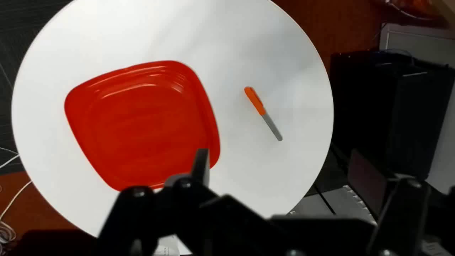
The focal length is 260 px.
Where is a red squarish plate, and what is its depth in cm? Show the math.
Location: (142, 124)
Opposite edges: (82, 150), (208, 100)
Size in pixels = √((208 - 82)² + (150 - 100)²) = 136 px
True size ≈ 25.3 cm
Depth = focal length · true size / size in pixels = 260 · 25.3 / 136 = 48.4 cm
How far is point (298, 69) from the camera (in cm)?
48.7
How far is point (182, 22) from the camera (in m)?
0.424
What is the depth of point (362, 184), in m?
0.145
